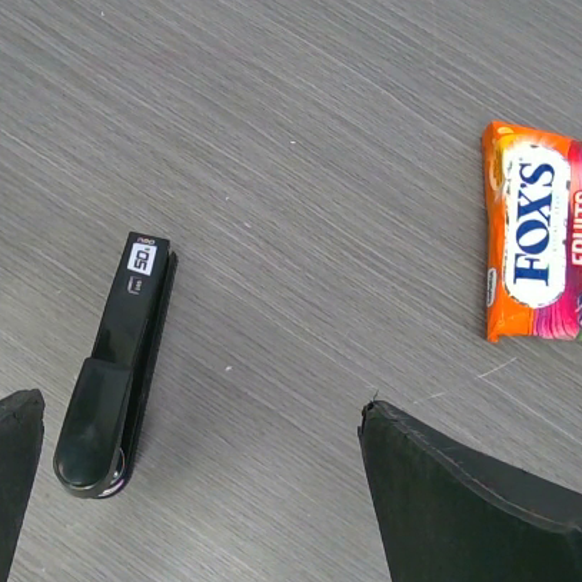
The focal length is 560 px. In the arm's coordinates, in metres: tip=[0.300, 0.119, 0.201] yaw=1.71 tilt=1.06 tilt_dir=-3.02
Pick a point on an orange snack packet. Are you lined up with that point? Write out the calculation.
Orange snack packet: at (574, 206)
Spot straight below the gripper: (194, 430)
Offset right in the image ≈ 0.221 m
Offset up in the image ≈ 0.132 m
Image right, in the arm's axes = (cos(yaw), sin(yaw)) = (cos(1.71), sin(1.71)) = (-0.139, 0.990)
Image up, in the arm's axes = (-sin(yaw), cos(yaw)) = (-0.990, -0.139)
Move = offset right × image right + offset up × image up = 0.221 × (-0.139, 0.990) + 0.132 × (-0.990, -0.139) = (-0.161, 0.200) m
New position = tip + move = (0.300, 0.119) + (-0.161, 0.200) = (0.139, 0.319) m
Distance to move = √((-0.161)² + 0.200²) = 0.257 m
Lined up (within 0.02 m)? 0.257 ≥ 0.02, so no
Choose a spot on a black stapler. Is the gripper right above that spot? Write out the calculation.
Black stapler: at (100, 431)
Spot straight below the gripper: (194, 430)
Offset right in the image ≈ -0.046 m
Offset up in the image ≈ -0.003 m
Image right, in the arm's axes = (cos(yaw), sin(yaw)) = (cos(1.71), sin(1.71)) = (-0.139, 0.990)
Image up, in the arm's axes = (-sin(yaw), cos(yaw)) = (-0.990, -0.139)
Move = offset right × image right + offset up × image up = -0.046 × (-0.139, 0.990) + (-0.003) × (-0.990, -0.139) = (0.009, -0.045) m
New position = tip + move = (0.300, 0.119) + (0.009, -0.045) = (0.309, 0.074) m
Distance to move = √(0.009² + (-0.045)²) = 0.046 m
Lined up (within 0.02 m)? 0.046 ≥ 0.02, so no
